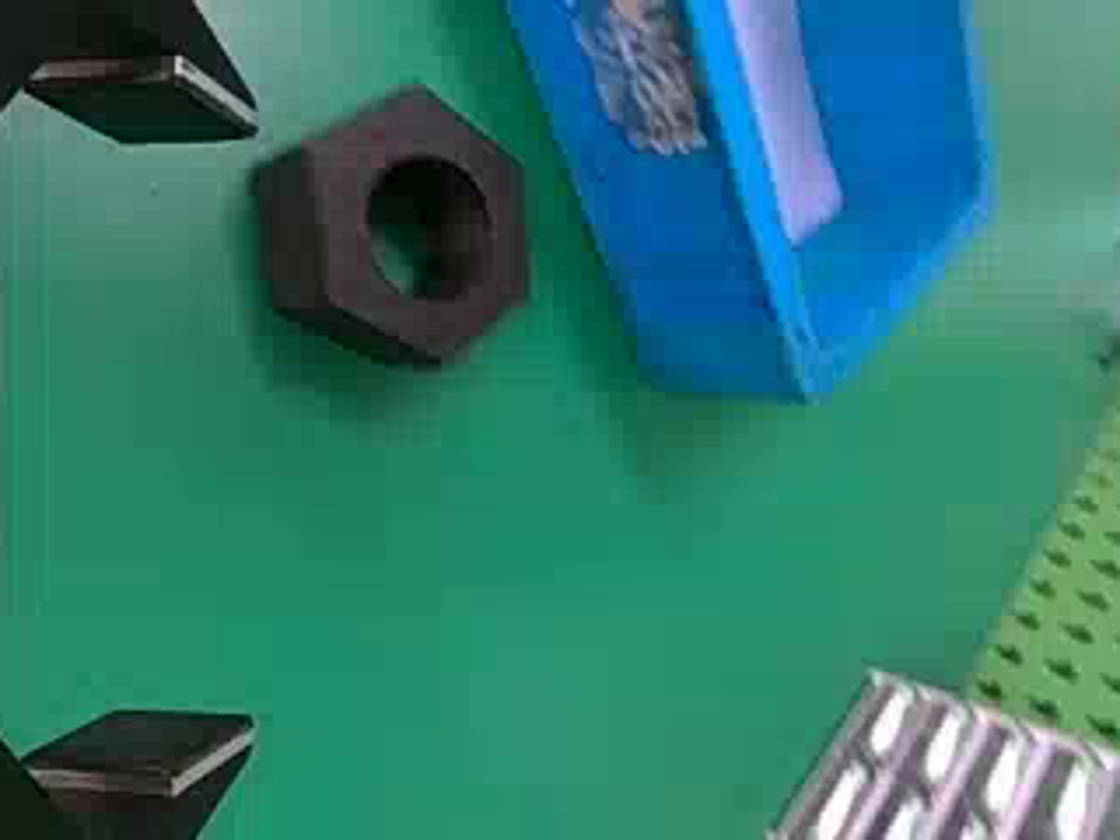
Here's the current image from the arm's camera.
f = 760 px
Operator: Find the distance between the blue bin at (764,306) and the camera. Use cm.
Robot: 33.2 centimeters
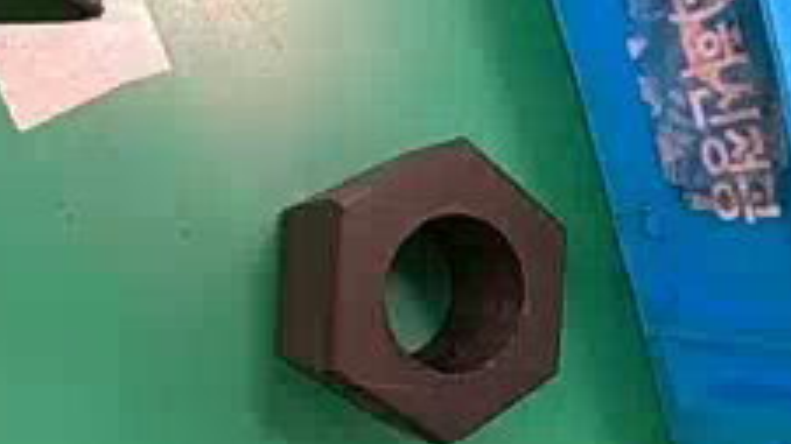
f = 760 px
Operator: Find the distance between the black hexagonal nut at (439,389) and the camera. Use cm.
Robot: 23.5 centimeters
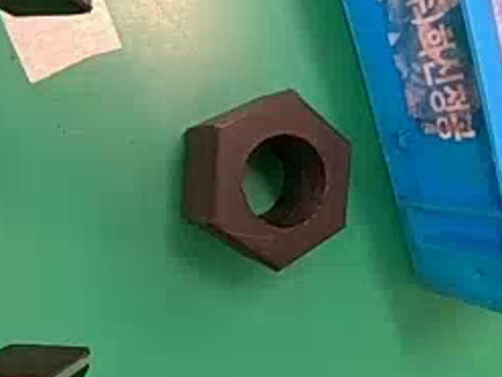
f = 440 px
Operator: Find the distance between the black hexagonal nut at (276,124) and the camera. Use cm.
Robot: 23.1 centimeters
